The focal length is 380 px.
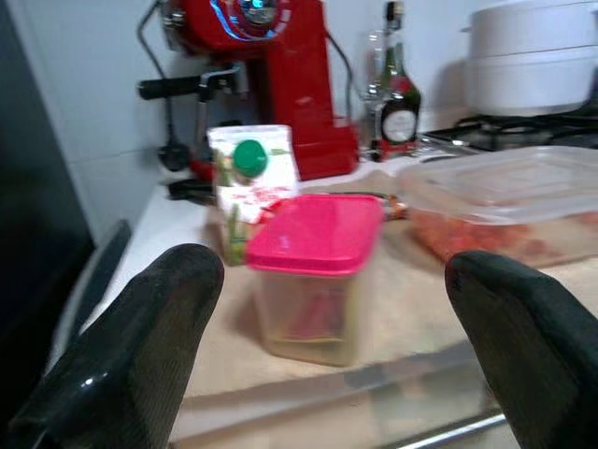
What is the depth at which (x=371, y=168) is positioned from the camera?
593 millimetres

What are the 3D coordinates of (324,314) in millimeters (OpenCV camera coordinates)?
(12, 49, 210)

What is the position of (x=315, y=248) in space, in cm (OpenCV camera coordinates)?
(0.7, 1.2, 20.0)

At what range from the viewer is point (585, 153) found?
0.339m

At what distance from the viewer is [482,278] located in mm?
85

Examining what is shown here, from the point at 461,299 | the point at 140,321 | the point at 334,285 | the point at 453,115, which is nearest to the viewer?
the point at 140,321

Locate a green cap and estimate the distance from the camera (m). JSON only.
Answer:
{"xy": [249, 167], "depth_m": 0.291}

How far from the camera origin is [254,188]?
0.294 m

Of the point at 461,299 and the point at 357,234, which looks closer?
the point at 461,299

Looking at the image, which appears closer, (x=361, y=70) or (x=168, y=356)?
(x=168, y=356)

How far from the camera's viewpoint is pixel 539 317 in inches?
2.61

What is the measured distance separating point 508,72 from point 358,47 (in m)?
0.246

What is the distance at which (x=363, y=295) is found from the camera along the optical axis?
213mm

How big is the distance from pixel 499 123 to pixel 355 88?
25.6cm

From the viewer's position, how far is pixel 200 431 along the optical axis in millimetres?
228

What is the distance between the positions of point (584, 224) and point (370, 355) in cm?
17.4

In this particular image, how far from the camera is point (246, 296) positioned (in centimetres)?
26.9

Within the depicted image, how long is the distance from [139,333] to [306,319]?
0.524 ft
